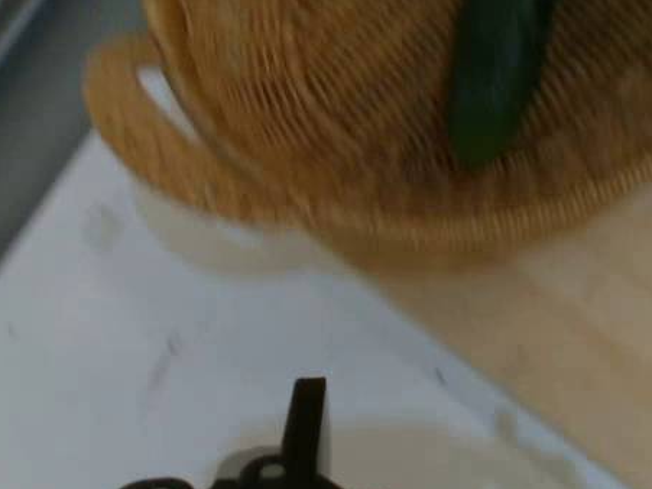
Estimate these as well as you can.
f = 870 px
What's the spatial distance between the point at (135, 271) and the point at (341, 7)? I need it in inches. approximately 6.3 inches
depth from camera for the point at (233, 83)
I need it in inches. approximately 15.9 inches
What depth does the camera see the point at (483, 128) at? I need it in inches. approximately 14.4 inches
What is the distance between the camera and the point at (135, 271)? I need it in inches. approximately 16.5 inches
